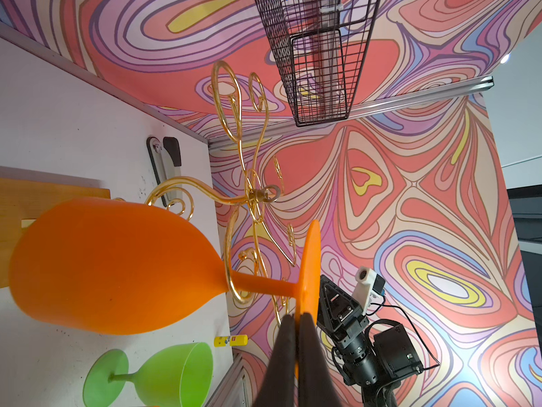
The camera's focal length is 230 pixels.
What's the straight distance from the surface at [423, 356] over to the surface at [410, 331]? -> Looks like 80 mm.
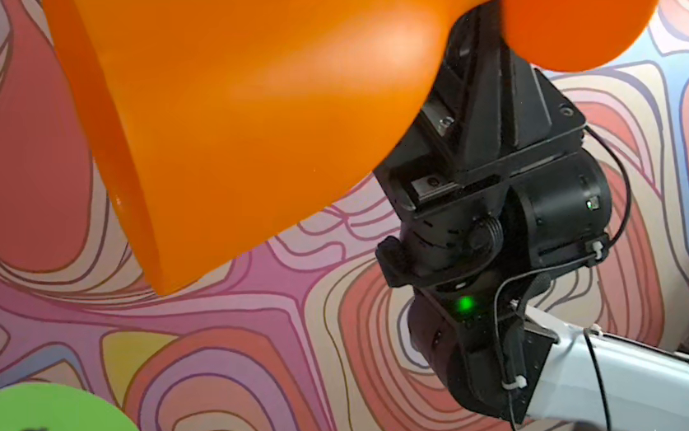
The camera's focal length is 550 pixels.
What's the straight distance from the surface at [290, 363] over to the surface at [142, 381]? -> Looks like 193 mm.
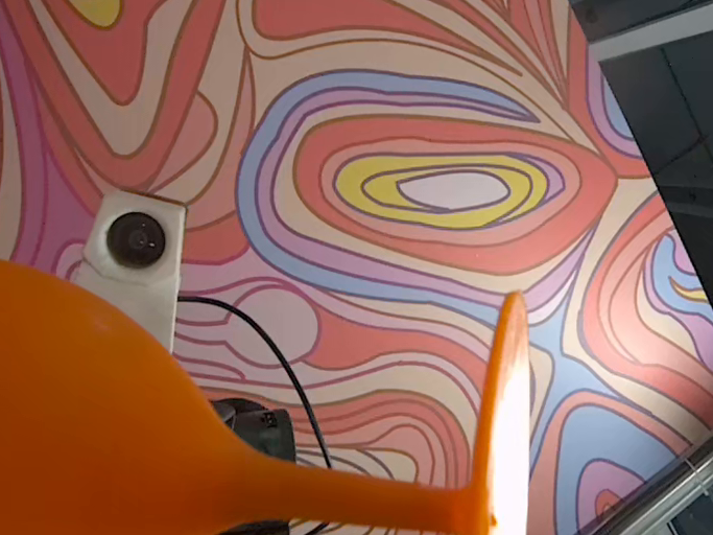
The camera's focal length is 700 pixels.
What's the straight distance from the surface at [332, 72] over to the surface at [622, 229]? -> Looks like 370 mm.
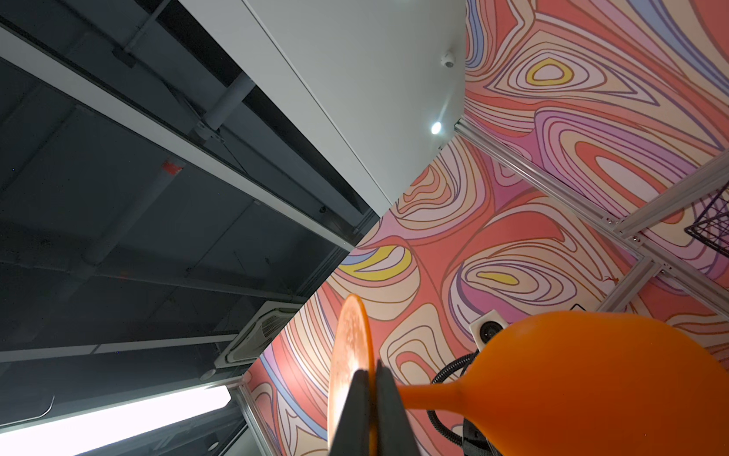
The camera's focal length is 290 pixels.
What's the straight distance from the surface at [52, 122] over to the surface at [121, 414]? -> Looks like 1919 mm.
